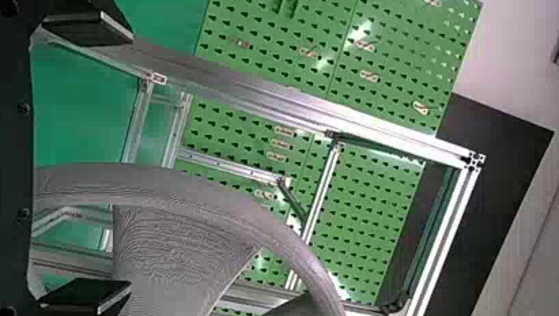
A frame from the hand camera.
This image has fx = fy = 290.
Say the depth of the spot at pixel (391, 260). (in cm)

128.8 cm

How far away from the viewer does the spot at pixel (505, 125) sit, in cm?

132.3 cm

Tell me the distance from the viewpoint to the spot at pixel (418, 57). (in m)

1.152 m

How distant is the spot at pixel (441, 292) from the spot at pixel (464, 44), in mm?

1131 mm

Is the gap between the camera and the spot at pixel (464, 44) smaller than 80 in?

Yep

